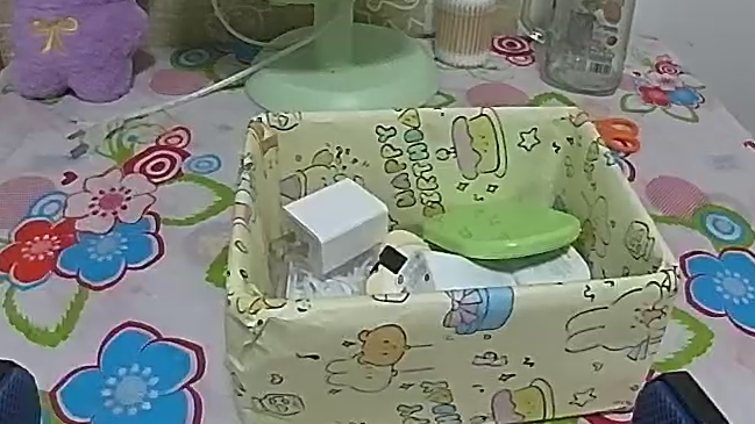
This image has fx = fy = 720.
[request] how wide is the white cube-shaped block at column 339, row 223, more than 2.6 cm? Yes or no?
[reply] yes
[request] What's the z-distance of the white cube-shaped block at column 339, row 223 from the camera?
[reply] 37.7 cm from the camera.
